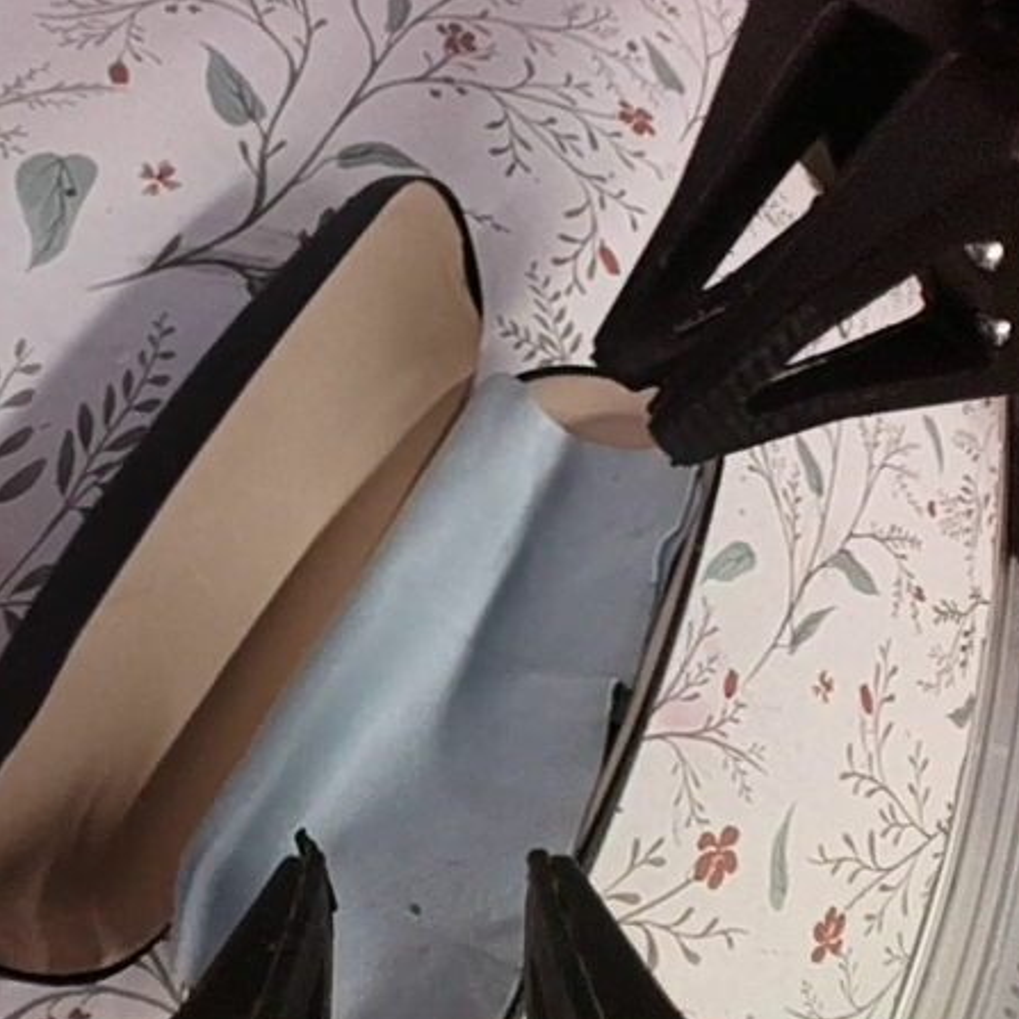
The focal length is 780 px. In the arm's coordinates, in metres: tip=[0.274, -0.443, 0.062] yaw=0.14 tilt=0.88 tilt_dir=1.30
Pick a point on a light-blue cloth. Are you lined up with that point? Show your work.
Light-blue cloth: pixel (436, 744)
Where the gripper would land, going straight down: (350, 860)
Error right in the picture: about 0.018 m
Error up in the picture: about 0.021 m
Picture right, in the arm's axes = (cos(yaw), sin(yaw)) = (cos(0.14), sin(0.14)) = (0.990, 0.140)
Picture up, in the arm's axes = (-sin(yaw), cos(yaw)) = (-0.140, 0.990)
Move = error right * picture right + error up * picture up = 0.018 * (0.990, 0.140) + 0.021 * (-0.140, 0.990) = (0.015, 0.023) m
Goal = tip + move = (0.274, -0.443) + (0.015, 0.023) = (0.289, -0.420) m
Distance to move = sqrt(0.015^2 + 0.023^2) = 0.027 m
Lined up (within 0.02 m)? 0.027 >= 0.02, so no
